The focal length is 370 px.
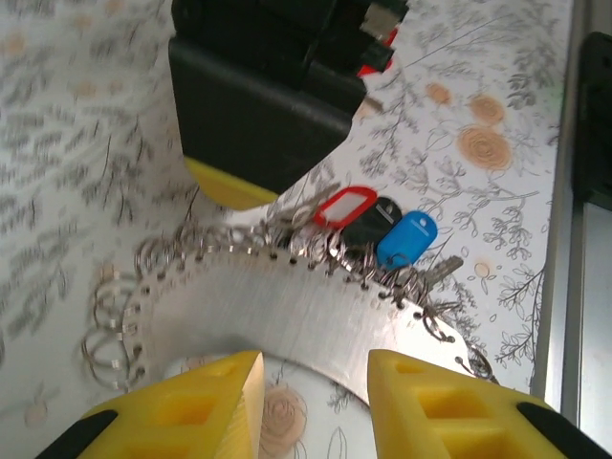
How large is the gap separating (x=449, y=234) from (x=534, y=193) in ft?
0.250

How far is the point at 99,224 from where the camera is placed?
19.6 centimetres

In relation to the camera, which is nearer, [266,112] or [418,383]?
[418,383]

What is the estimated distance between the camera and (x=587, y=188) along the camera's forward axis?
245 millimetres

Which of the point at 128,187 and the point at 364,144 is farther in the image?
the point at 364,144

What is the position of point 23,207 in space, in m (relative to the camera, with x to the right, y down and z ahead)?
(-0.151, -0.012, 0.195)

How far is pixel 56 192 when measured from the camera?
201mm

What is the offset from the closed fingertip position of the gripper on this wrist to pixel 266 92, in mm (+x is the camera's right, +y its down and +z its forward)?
(-15, -76, 18)

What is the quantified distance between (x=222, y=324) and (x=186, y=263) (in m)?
0.038

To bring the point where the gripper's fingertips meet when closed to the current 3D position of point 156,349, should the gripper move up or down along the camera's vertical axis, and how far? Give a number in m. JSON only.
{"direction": "down", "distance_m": 0.021}

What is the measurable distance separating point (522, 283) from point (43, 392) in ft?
0.810

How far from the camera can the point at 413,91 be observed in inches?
11.01

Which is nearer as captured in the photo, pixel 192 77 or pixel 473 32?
pixel 192 77

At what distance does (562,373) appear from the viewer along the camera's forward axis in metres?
0.193

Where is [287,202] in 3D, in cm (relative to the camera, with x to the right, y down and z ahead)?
(-1.3, -1.6, 21.8)

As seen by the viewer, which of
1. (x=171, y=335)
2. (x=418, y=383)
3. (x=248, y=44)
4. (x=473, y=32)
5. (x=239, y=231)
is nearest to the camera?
(x=418, y=383)

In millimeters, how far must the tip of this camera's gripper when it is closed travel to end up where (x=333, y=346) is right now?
91

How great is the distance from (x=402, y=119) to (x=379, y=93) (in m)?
0.028

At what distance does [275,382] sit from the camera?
173mm

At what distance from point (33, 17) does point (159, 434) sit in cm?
32.3

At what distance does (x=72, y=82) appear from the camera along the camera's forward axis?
9.42 inches

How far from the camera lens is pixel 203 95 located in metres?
0.113

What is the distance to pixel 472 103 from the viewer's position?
0.283m

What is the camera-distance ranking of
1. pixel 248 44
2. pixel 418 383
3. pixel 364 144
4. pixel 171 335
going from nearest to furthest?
pixel 418 383 → pixel 248 44 → pixel 171 335 → pixel 364 144

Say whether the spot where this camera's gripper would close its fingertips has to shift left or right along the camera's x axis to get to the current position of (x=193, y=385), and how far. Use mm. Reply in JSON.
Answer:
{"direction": "left", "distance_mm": 25}

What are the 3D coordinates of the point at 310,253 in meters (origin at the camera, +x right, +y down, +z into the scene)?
(0.001, 0.013, 0.199)

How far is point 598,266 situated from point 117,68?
0.337 m
